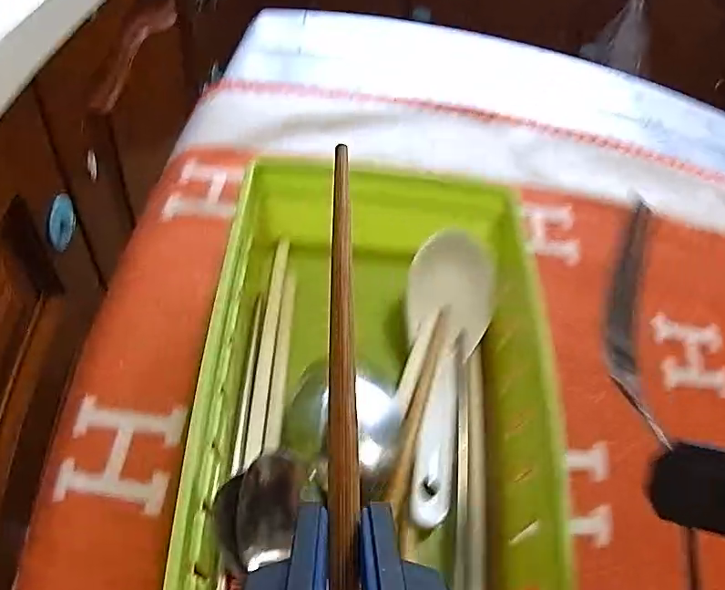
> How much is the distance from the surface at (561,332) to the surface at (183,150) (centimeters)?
22.8
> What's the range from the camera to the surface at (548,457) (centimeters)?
16.9
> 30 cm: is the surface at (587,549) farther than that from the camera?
no
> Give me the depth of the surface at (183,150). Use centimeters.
30.8
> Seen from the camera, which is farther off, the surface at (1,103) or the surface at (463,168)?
surface at (463,168)
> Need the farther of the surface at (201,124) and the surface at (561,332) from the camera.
surface at (201,124)
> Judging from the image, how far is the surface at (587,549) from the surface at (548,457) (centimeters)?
5.9
